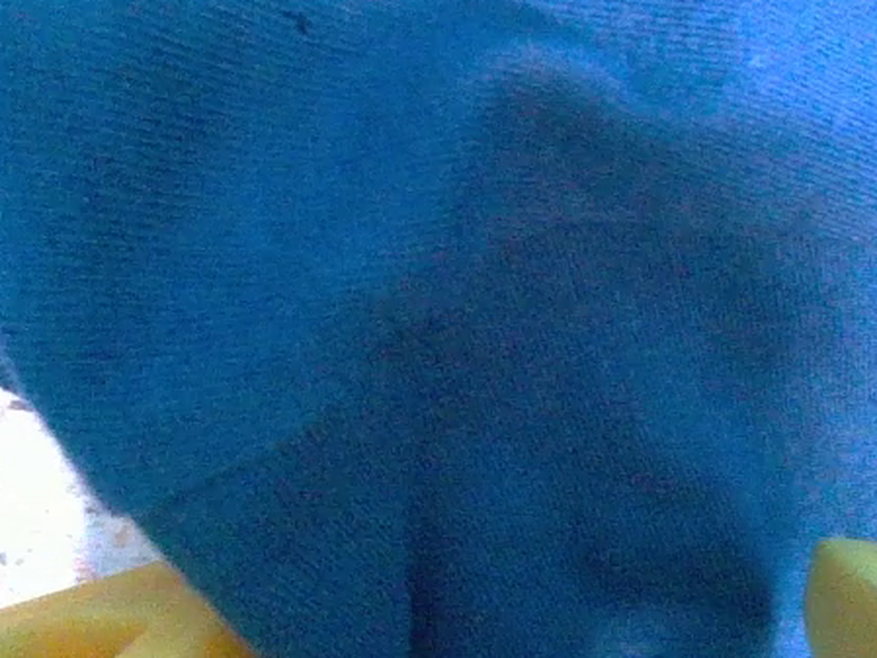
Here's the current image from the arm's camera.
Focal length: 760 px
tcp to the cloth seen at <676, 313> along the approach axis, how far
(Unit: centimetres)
around 1.6 cm
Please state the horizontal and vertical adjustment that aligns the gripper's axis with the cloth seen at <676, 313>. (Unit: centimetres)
right 1.4 cm, then up 2.8 cm
